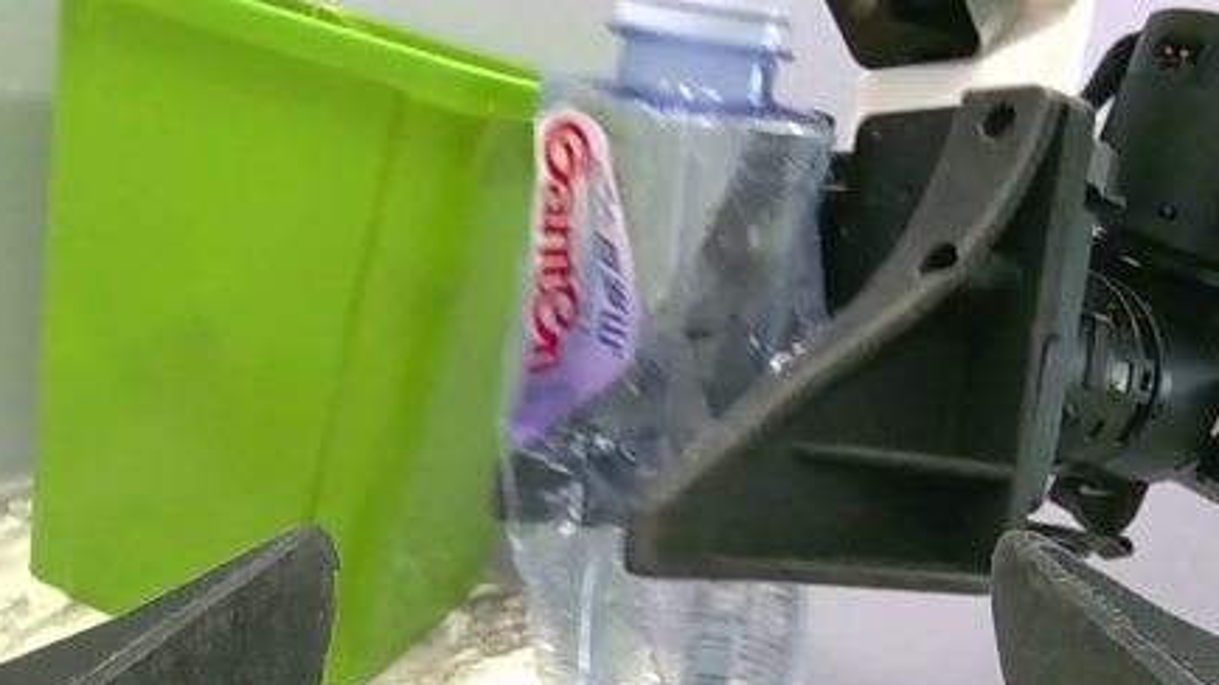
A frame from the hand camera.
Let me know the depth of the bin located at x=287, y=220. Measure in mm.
572 mm
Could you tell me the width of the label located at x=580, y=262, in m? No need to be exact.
0.02 m
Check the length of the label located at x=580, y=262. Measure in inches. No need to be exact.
2 in
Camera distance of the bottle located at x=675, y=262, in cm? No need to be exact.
20 cm
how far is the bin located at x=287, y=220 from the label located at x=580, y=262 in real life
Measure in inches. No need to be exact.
17 in
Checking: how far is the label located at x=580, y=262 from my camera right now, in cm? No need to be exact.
20 cm
